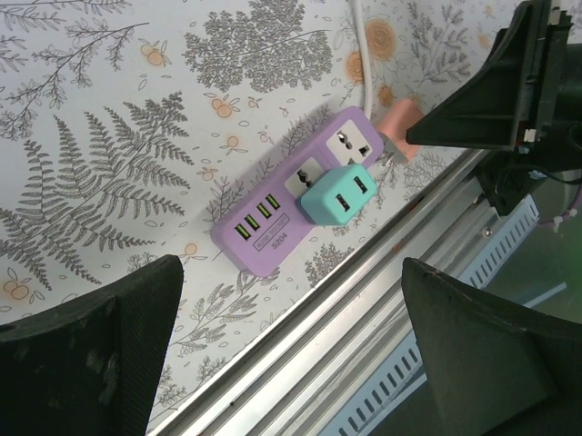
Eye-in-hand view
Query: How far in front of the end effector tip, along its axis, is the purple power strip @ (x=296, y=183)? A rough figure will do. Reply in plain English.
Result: For the fingertips to be even with the purple power strip @ (x=296, y=183), the arm must advance 11 cm.
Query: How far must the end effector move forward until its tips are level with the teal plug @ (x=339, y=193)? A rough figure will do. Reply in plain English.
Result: Depth-wise, along the approach, the teal plug @ (x=339, y=193) lies in front of the fingers by 8 cm.
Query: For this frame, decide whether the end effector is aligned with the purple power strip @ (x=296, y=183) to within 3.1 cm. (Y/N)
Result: N.
